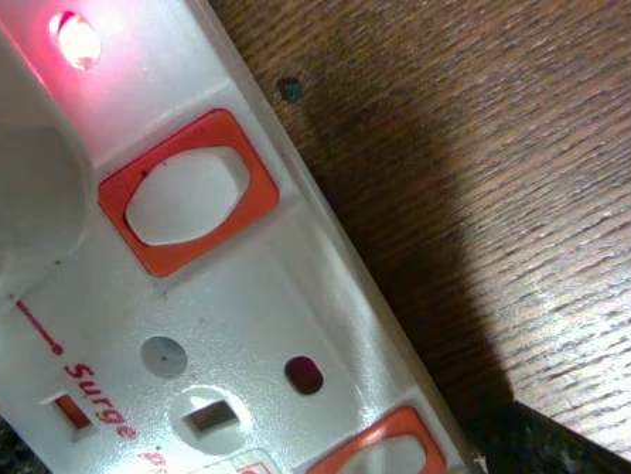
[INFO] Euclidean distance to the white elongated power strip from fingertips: 3.3 centimeters.
